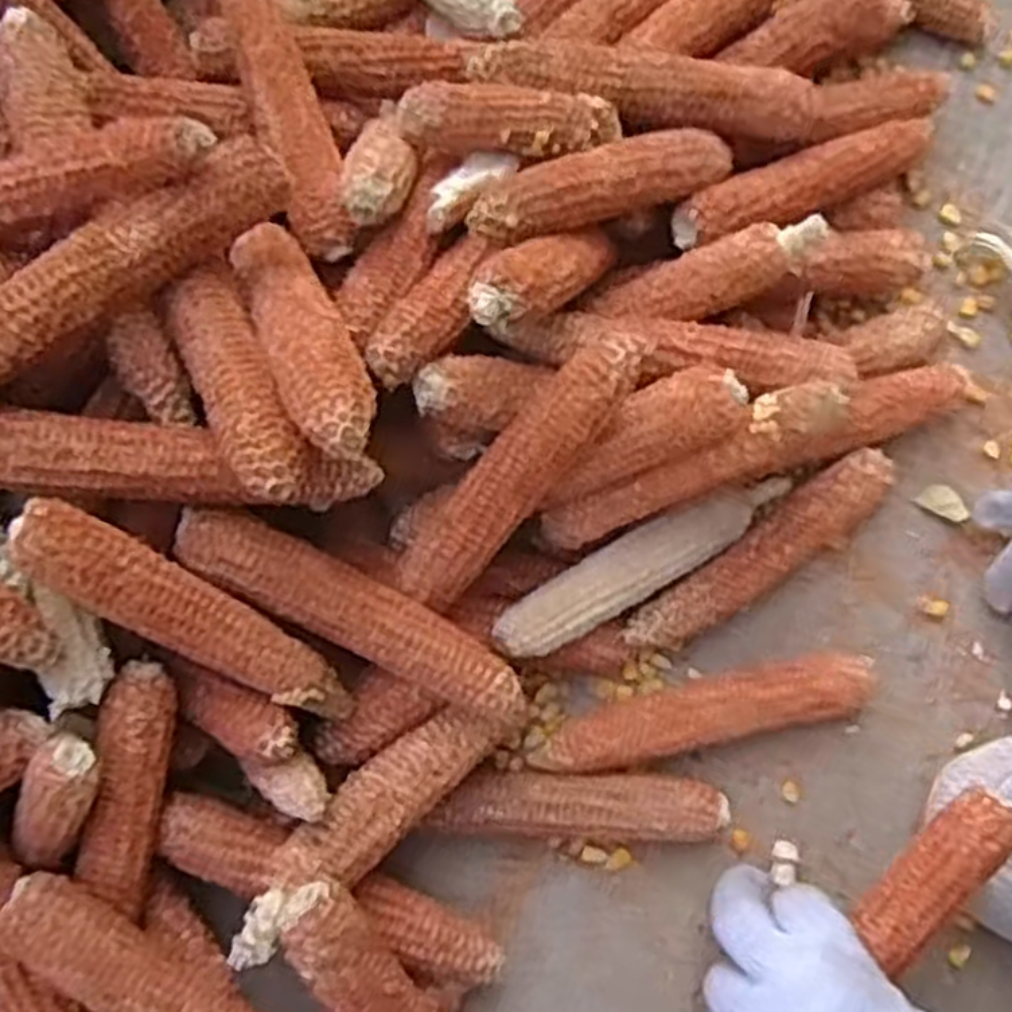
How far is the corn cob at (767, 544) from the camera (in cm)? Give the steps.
Edges: (630, 645), (893, 461)
Actual size ≈ 16.3 cm
Size in the image = √((893 - 630)² + (645 - 461)²) = 321 px
Focal length ≈ 1050 px
Depth = focal length · actual size / size in the image = 1050 · 16.3 / 321 = 53.3 cm
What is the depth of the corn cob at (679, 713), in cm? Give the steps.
Edges: (529, 756), (874, 674)
Actual size ≈ 17.3 cm
Size in the image = √((874 - 529)² + (756 - 674)²) = 355 px
Depth = focal length · actual size / size in the image = 1050 · 17.3 / 355 = 51.2 cm
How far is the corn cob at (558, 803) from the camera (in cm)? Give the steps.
Edges: (436, 807), (731, 812)
Actual size ≈ 14.2 cm
Size in the image = √((731 - 436)² + (812 - 807)²) = 295 px
Depth = focal length · actual size / size in the image = 1050 · 14.2 / 295 = 50.5 cm
